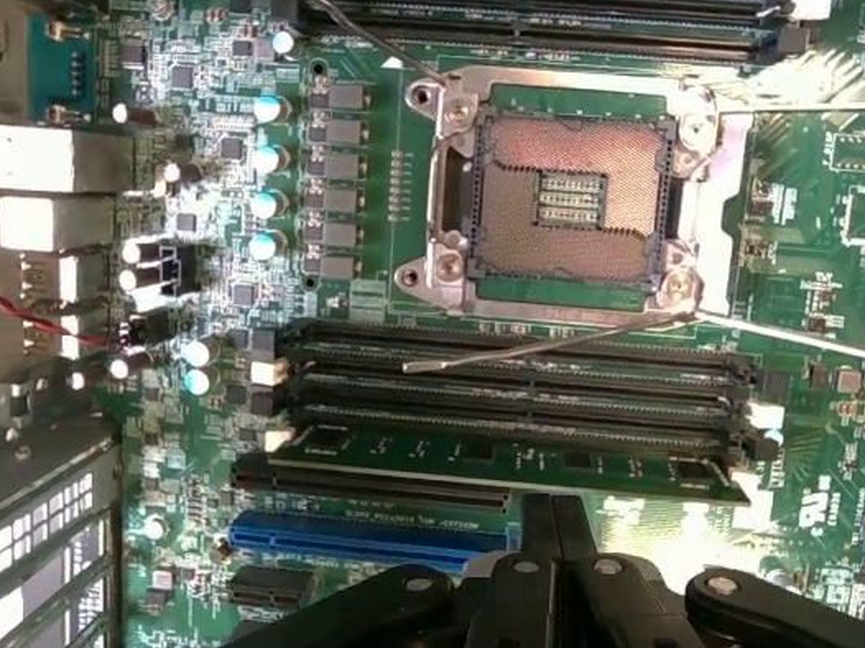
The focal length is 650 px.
Moving sideways at a steady speed, the CPU socket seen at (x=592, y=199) would exit the picture slowest by heading which way, right or left? left
For someone behind the camera facing the same way, is the CPU socket on their left-hand side? no
